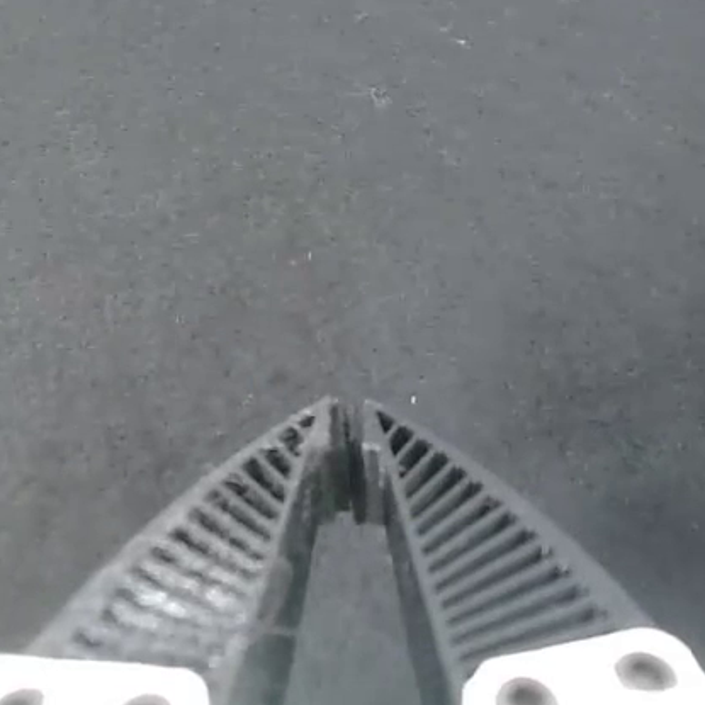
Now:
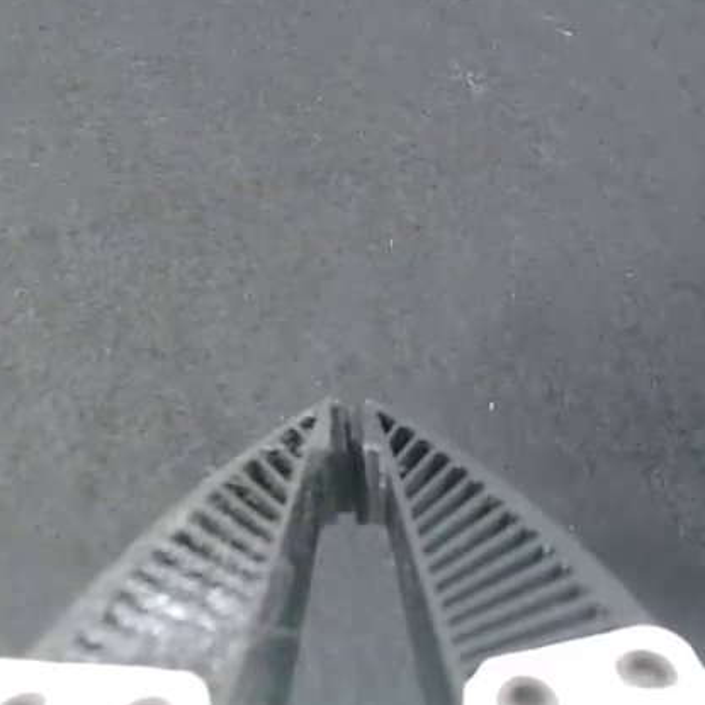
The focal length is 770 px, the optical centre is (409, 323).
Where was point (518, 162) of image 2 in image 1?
[424, 168]
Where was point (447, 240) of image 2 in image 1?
[363, 249]
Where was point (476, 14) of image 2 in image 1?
[375, 33]
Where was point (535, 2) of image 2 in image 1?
[430, 16]
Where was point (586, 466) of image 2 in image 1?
[506, 448]
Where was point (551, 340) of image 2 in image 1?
[465, 333]
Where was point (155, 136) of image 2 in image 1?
[83, 179]
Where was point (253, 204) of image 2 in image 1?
[179, 234]
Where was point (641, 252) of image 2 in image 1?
[543, 241]
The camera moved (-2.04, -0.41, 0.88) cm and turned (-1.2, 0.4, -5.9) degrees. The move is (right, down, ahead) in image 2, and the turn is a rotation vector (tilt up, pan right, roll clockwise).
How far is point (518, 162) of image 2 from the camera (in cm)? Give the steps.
Same point in image 1: (424, 168)
Lens distortion: small
With the camera's turn undone = (424, 168) rotated by (1.2, -0.4, 5.9) degrees = (435, 153)
Disparity in x = 435 - 518 = -83 px
Pixels from centre = 435 - 409 = 26 px
Depth = (focal length × move right - pixels from centre × move ahead) / disparity = (770 × (-2.04) - 26 × 0.88) / (-83) = (-1570.8 - 22.88) / (-83) = -1593.68 / (-83) = 19.2 cm
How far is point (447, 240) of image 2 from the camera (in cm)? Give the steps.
Same point in image 1: (363, 249)
Lens distortion: small
With the camera's turn undone = (363, 249) rotated by (1.2, -0.4, 5.9) degrees = (366, 228)
Disparity in x = 366 - 447 = -81 px
Pixels from centre = 366 - 409 = -43 px
Depth = (focal length × move right - pixels from centre × move ahead) / disparity = (770 × (-2.04) - (-43) × 0.88) / (-81) = (-1570.8 - (-37.84)) / (-81) = -1532.96 / (-81) = 18.9 cm
